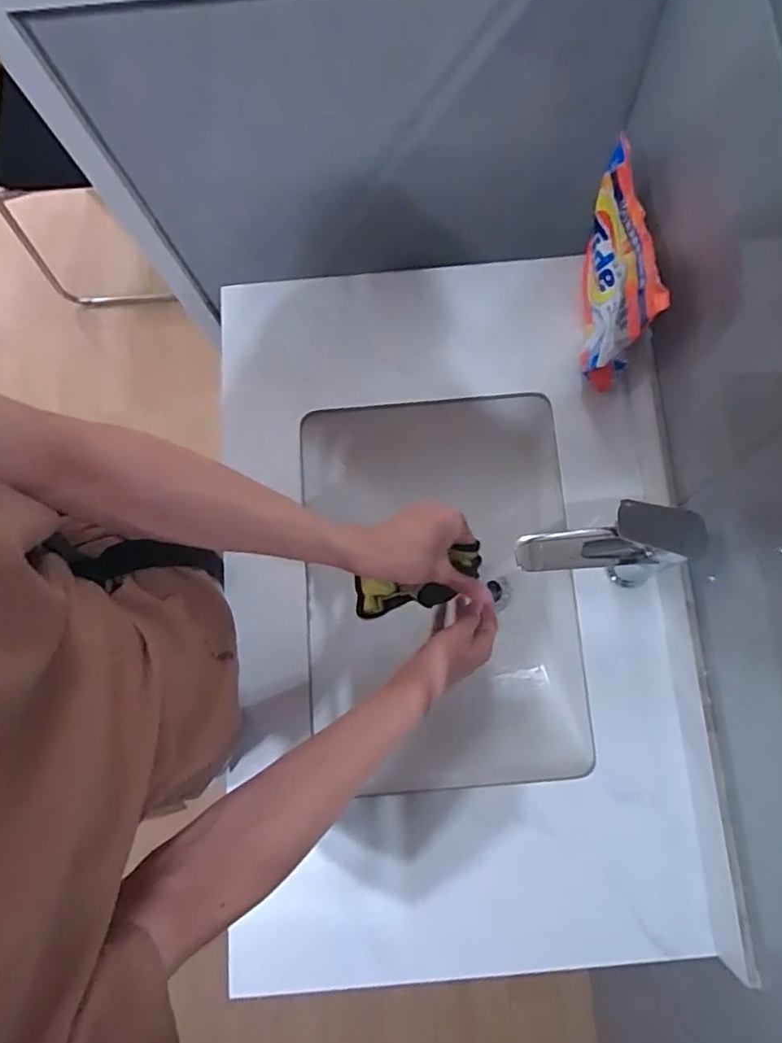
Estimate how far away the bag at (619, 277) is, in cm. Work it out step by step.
Edges: (619, 137), (614, 379)
Real size ~ 25.6 cm
Apparent size = sqrt((619 - 614)**2 + (379 - 137)**2) = 242 px
Focal length ~ 580 px
Depth = focal length * real size / apparent size = 580 * 25.6 / 242 = 61.4 cm
